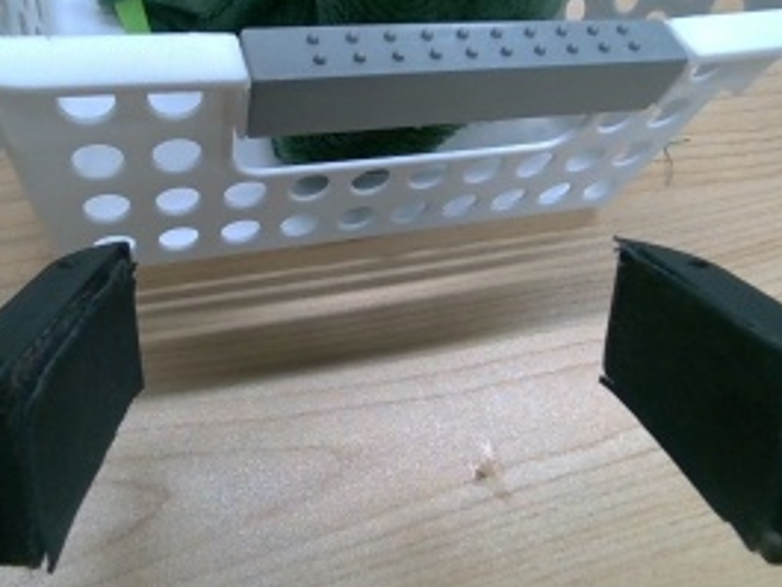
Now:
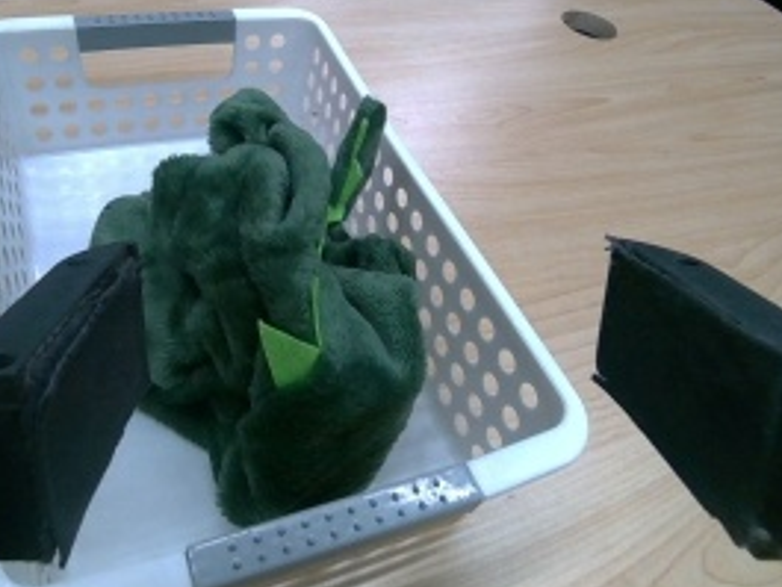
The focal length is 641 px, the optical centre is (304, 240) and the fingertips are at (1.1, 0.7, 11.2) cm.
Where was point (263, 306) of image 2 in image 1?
out of view
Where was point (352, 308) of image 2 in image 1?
out of view
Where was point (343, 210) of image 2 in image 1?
out of view
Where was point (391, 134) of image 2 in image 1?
out of view
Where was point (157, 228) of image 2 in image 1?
out of view
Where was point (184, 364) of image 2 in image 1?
out of view
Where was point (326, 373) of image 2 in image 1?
out of view
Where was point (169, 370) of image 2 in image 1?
out of view
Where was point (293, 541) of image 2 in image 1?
[408, 50]
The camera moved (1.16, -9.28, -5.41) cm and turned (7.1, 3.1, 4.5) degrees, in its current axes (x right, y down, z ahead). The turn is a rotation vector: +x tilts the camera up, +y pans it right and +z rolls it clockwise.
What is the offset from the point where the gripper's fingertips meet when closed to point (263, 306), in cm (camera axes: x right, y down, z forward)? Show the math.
Same point in image 1: out of view, so can't triangulate
Depth ≈ 18.6 cm
Right of the camera = (x - centre x) * depth / focal length = (263 - 304) * 18.6 / 641 = -1.2 cm
Down from the camera = (y - centre y) * depth / focal length = (306 - 240) * 18.6 / 641 = 1.9 cm
Offset = (right, down, depth) - fingertips = (-1.2, 1.9, 18.6) - (1.1, 0.7, 11.2) = (-2.3, 1.2, 7.4) cm
Is that point where the fingertips would close? no
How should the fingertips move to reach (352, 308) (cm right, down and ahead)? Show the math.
Same point in image 1: out of view, so can't triangulate
Depth ≈ 20.0 cm
Right of the camera = (x - centre x) * depth / focal length = (352 - 304) * 20.0 / 641 = 1.5 cm
Down from the camera = (y - centre y) * depth / focal length = (308 - 240) * 20.0 / 641 = 2.1 cm
Offset = (right, down, depth) - fingertips = (1.5, 2.1, 20.0) - (1.1, 0.7, 11.2) = (0.4, 1.4, 8.8) cm
Is that point where the fingertips would close? no
